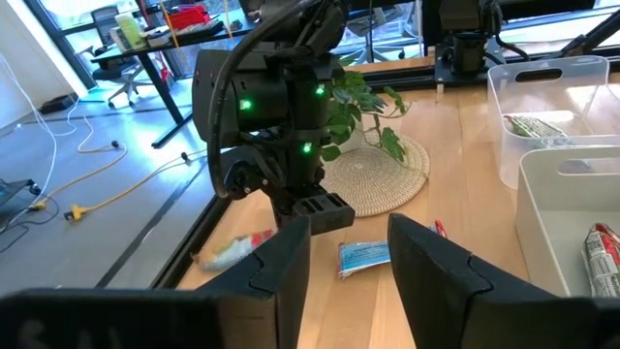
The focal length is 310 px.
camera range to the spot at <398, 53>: 8.3 feet.
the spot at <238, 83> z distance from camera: 0.8 feet.
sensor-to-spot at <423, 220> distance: 1.2 feet.
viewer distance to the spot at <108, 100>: 12.2 feet.
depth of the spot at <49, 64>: 12.4 feet.
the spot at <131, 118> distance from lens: 11.1 feet.
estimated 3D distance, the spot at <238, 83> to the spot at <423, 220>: 0.9 feet.
